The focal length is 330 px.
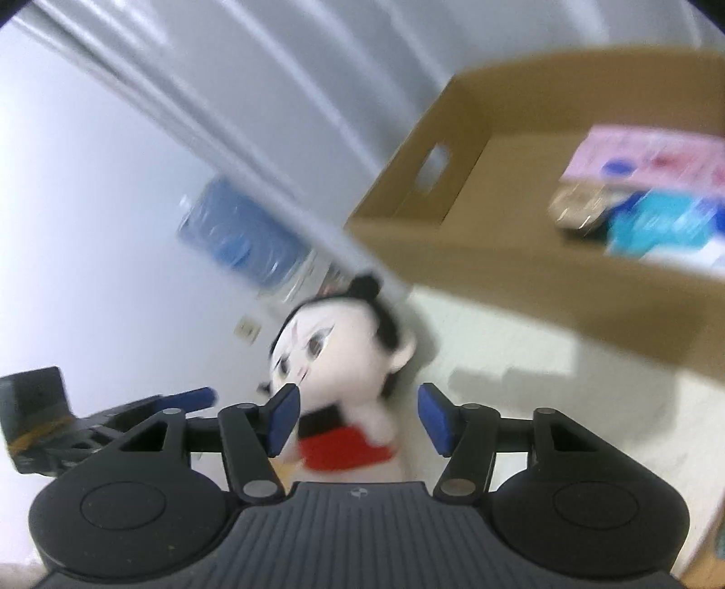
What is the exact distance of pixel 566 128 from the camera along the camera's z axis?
0.967ft

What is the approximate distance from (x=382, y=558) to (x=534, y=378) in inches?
9.17

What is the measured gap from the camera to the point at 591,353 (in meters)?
0.207

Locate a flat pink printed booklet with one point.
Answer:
[644, 156]

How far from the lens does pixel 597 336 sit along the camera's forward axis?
0.641 ft

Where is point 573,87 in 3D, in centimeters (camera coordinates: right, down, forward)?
(22.7, -24.2, 23.9)

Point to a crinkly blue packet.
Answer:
(660, 227)

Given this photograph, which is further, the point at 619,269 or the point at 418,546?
the point at 619,269

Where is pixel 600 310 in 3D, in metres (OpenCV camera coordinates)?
(0.143, -0.003, 0.163)

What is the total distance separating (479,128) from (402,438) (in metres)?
0.383

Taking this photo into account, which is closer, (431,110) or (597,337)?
(597,337)

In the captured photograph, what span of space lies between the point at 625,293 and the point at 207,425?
187mm

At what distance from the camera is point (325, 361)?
0.260 meters

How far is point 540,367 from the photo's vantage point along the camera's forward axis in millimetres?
233

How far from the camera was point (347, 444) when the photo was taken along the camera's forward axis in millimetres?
237

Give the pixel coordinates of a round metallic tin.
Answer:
(577, 208)

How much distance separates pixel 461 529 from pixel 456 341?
0.860 ft

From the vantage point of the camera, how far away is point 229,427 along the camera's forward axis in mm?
81

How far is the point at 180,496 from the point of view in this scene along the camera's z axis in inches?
1.97

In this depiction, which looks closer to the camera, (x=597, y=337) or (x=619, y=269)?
(x=619, y=269)
